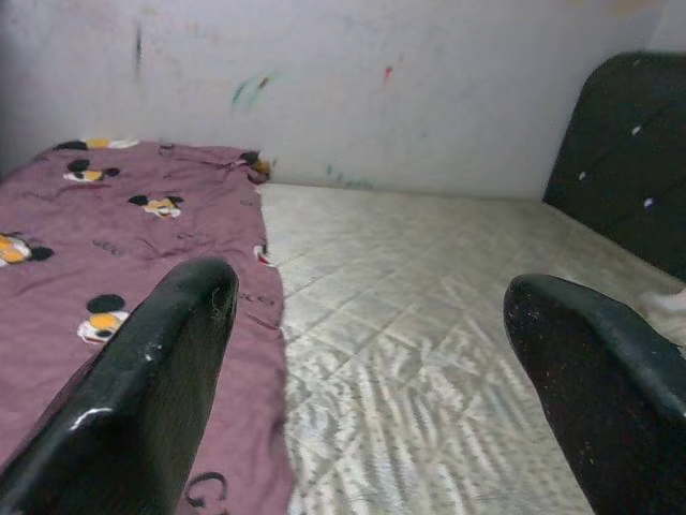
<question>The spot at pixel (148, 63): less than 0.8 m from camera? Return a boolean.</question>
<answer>false</answer>
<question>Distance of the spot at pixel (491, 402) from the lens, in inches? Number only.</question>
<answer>26.0</answer>
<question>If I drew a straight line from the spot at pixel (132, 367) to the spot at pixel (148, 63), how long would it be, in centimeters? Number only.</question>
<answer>136.0</answer>
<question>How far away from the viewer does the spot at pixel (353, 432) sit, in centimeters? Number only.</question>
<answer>57.4</answer>
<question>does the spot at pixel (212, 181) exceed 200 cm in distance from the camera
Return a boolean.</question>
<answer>false</answer>
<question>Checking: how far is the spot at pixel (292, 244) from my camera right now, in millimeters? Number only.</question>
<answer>1027</answer>
